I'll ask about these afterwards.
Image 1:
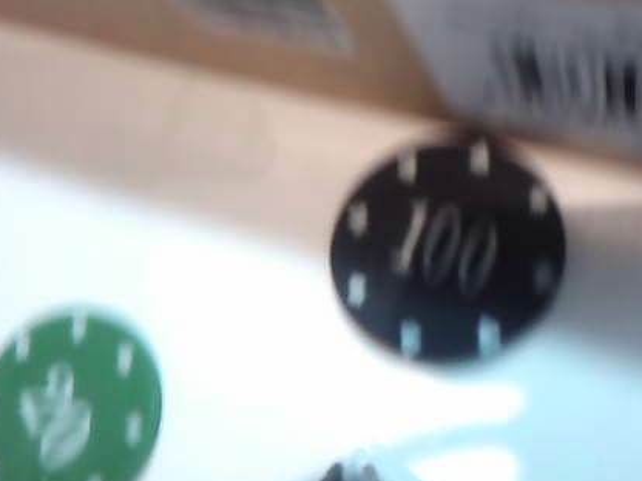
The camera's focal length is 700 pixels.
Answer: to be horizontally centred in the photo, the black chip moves left.
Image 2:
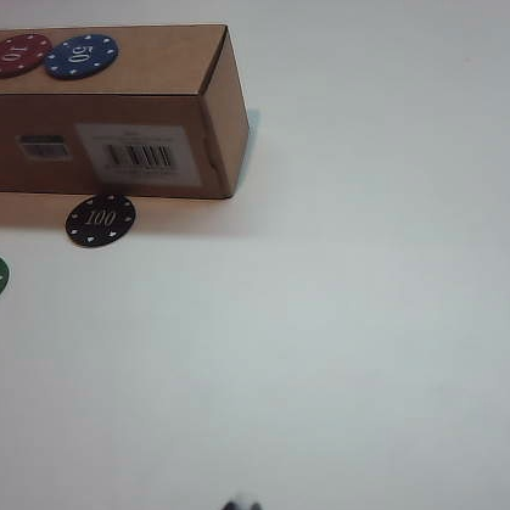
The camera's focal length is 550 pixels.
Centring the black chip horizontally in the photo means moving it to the right.
